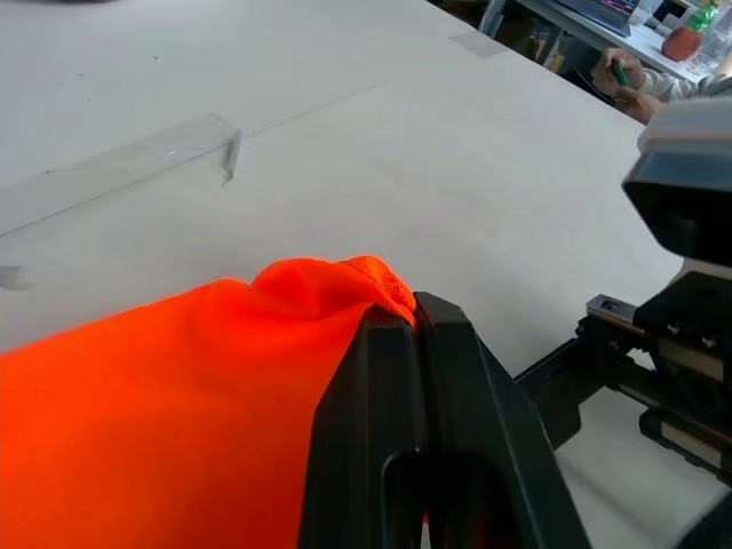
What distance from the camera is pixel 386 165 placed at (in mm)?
310

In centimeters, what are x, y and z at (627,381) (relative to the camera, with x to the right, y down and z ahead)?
(9.2, 3.7, 15.7)

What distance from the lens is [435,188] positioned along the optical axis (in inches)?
12.21

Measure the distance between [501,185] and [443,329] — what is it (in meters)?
0.289

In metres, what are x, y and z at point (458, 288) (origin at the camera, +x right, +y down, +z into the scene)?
(0.050, 0.006, 0.248)

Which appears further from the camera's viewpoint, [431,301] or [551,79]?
[551,79]

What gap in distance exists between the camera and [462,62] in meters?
0.501

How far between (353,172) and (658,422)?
0.213m

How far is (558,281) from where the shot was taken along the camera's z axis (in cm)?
28.0

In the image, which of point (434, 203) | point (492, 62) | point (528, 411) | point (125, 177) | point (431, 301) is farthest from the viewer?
point (492, 62)

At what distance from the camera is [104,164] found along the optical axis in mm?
232

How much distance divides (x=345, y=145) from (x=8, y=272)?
206 mm

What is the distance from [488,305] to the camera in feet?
0.807

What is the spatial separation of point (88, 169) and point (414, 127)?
233 millimetres

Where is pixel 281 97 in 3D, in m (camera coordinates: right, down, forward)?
(-0.062, -0.132, 0.328)

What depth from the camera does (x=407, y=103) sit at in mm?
386

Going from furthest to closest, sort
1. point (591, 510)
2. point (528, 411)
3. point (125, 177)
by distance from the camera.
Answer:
1. point (125, 177)
2. point (591, 510)
3. point (528, 411)

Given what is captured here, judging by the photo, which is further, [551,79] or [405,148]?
[551,79]

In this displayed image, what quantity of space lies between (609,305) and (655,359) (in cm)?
2.3

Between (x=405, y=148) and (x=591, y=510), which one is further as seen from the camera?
(x=405, y=148)

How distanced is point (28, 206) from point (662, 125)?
0.800ft

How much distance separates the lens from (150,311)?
0.166 meters

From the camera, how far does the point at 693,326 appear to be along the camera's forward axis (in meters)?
0.131
